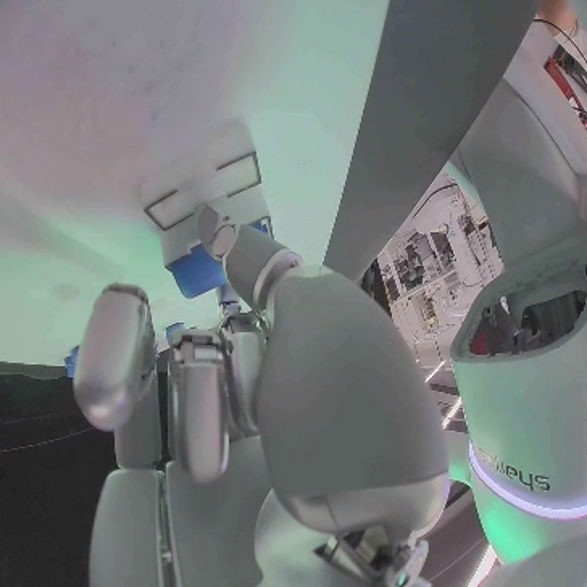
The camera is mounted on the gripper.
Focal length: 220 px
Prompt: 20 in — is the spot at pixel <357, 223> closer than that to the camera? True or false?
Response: True

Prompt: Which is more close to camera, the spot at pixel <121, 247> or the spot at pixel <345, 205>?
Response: The spot at pixel <121, 247>

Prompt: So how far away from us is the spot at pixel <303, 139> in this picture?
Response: 4 in

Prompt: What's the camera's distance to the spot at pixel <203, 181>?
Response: 3 in

